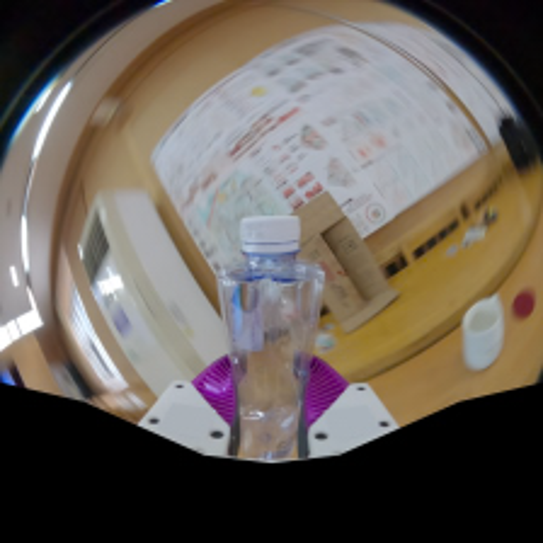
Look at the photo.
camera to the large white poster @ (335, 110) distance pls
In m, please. 0.703 metres
